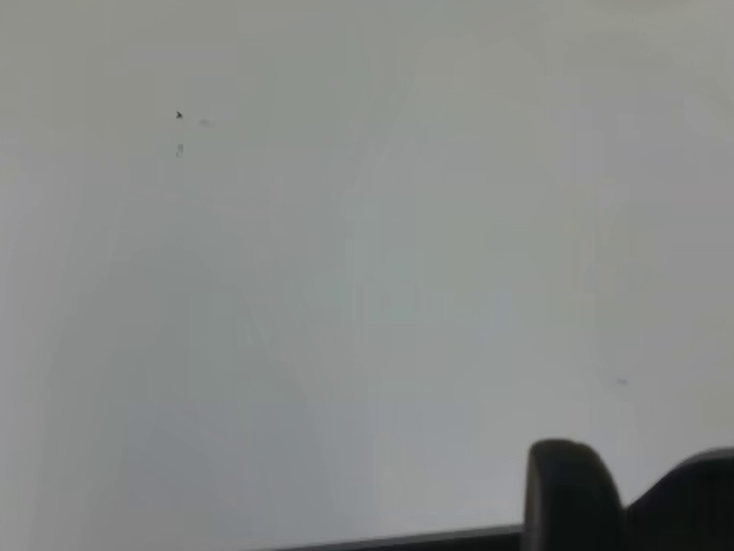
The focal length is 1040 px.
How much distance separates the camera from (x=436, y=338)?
516mm

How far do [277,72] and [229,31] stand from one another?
0.04 m

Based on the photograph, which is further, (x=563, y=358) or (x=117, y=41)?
(x=117, y=41)

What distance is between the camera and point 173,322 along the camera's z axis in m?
0.52

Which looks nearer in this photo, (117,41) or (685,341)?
(685,341)

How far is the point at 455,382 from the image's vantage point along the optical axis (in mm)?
506

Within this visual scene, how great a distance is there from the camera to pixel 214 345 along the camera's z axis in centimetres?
51.2

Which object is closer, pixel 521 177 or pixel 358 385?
pixel 358 385

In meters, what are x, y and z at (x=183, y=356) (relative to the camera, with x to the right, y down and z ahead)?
(-0.090, 0.040, 0.509)

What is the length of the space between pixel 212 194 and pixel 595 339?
21.1cm

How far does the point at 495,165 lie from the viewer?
1.832 ft

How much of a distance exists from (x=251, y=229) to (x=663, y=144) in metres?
0.23

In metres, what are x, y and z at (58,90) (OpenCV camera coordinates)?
(-0.169, -0.102, 0.572)

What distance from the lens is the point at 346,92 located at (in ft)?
1.89

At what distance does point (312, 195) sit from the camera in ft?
1.80

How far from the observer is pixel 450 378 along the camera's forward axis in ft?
1.66

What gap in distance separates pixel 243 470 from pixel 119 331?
9.5 cm

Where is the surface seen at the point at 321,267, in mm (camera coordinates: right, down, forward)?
(-23, -4, 531)

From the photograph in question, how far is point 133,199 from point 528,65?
231mm

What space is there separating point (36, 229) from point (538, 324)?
261 mm

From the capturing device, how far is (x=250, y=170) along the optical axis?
1.818 ft
